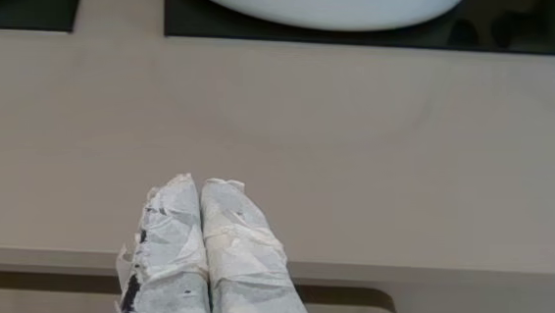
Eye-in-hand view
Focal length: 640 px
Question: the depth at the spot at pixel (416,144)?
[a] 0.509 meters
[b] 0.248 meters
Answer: a

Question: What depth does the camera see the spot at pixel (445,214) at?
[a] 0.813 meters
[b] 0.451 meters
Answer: b

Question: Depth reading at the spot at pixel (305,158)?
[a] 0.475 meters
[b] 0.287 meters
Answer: a

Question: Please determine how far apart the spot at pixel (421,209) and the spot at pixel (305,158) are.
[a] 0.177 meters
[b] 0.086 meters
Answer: b

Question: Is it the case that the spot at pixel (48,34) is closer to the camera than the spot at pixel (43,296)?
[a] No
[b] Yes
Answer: a

